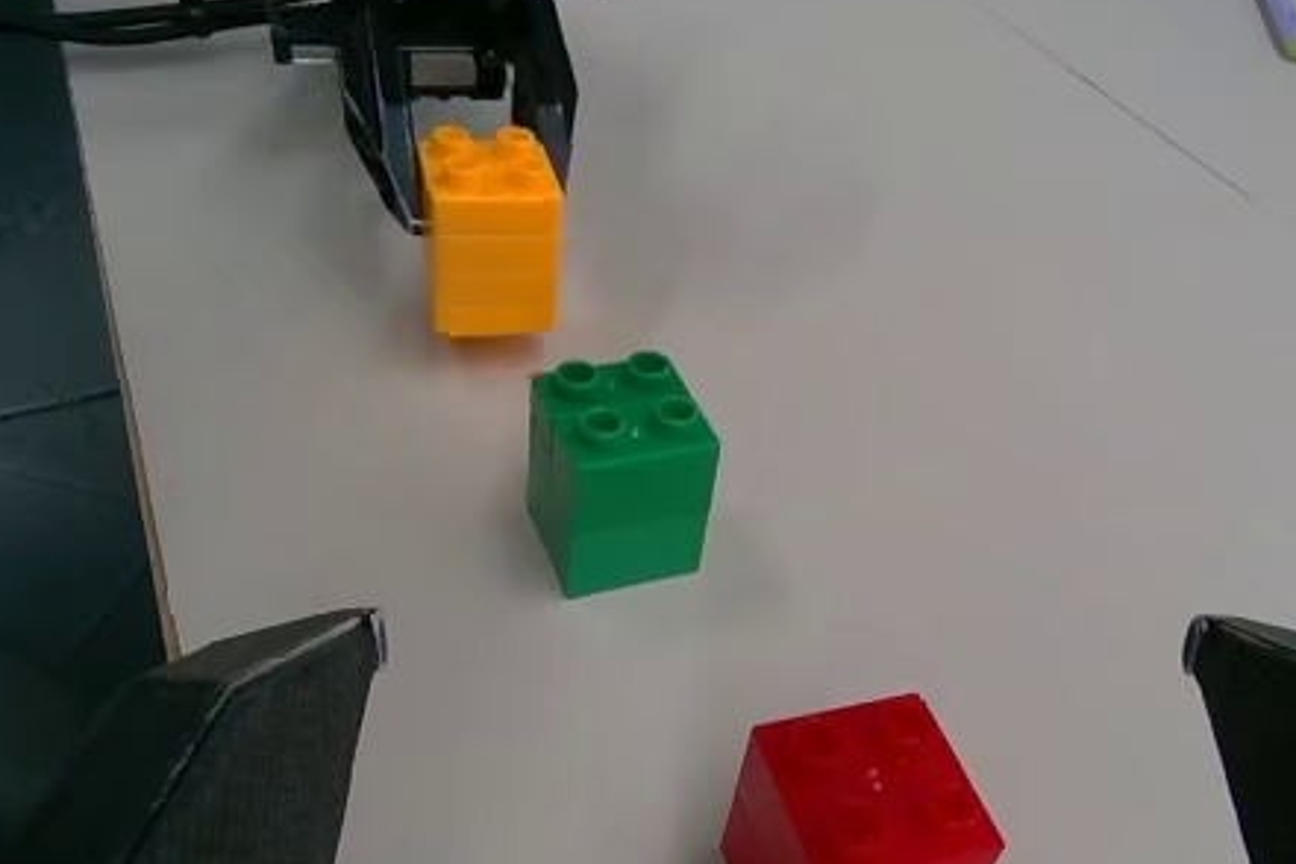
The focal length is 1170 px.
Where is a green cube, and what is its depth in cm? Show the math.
Location: (624, 448)
Edges: (624, 362), (624, 583)
Apparent size = 583 - 362 = 221 px
Actual size ≈ 4.7 cm
Distance from the camera = focal length · actual size / apparent size = 1170 · 4.7 / 221 = 24.9 cm
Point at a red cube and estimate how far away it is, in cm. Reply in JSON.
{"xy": [865, 844], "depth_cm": 17.2}
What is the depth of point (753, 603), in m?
0.256
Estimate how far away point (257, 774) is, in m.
0.075
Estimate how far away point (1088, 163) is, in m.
0.439
